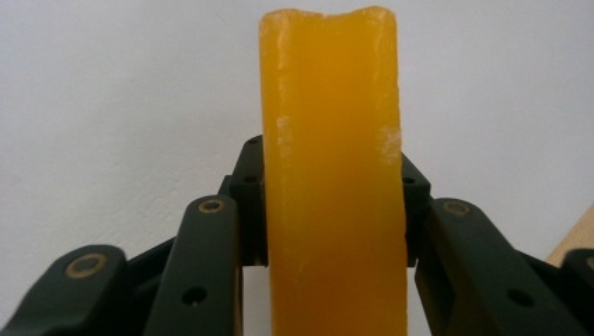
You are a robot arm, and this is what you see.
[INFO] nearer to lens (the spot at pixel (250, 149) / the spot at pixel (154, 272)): the spot at pixel (154, 272)
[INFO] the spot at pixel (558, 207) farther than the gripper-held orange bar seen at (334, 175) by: 4 inches
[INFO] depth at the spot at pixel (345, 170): 3 inches
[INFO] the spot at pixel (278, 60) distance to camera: 3 inches
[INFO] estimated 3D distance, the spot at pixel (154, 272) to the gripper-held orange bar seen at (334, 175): 2 inches
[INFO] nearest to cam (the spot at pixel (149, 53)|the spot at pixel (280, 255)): the spot at pixel (280, 255)
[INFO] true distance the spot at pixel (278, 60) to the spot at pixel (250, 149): 2 inches
